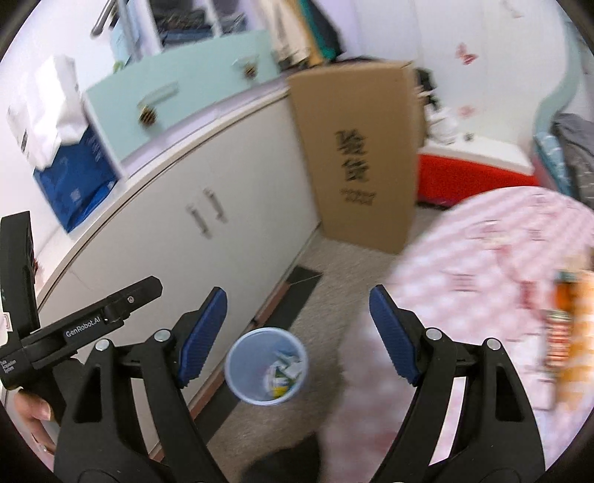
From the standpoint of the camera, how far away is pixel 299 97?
0.734 meters

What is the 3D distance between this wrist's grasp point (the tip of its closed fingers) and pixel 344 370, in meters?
0.080

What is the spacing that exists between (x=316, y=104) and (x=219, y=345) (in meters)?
0.957

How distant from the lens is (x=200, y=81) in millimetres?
563

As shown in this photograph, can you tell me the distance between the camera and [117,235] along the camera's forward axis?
1.315 feet

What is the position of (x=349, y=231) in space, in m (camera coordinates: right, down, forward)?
(0.248, 0.015, 1.105)

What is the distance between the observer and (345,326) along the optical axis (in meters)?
0.843

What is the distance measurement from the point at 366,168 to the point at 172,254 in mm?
714

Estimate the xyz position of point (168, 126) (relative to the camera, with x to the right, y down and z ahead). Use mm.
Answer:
(-373, -294, 533)

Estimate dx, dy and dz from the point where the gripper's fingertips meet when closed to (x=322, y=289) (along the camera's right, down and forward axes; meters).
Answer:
(0.105, 0.239, 0.874)

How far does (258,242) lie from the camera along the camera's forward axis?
33.00 inches

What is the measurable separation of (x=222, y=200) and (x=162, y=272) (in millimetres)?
277

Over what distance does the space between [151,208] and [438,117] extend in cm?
124.3

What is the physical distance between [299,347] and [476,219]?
54.5 centimetres

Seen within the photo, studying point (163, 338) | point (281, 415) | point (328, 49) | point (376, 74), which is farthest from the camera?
point (328, 49)

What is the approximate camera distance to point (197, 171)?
56.1 centimetres

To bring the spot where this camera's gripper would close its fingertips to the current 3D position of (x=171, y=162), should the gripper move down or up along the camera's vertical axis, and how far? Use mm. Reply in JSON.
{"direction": "up", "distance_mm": 201}

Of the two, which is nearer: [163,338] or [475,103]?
[163,338]

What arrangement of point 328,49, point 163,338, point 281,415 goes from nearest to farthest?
point 163,338
point 281,415
point 328,49

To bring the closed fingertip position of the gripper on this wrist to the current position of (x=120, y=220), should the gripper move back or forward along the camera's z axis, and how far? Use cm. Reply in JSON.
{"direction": "forward", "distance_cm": 27.4}

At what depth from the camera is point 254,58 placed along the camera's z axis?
0.687m

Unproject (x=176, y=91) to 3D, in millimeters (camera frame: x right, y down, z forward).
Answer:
(-355, -399, 513)

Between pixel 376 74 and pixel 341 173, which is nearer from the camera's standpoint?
pixel 376 74

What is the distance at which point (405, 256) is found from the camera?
207 millimetres

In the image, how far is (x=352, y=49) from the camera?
976 millimetres

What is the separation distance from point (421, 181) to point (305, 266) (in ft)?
2.481
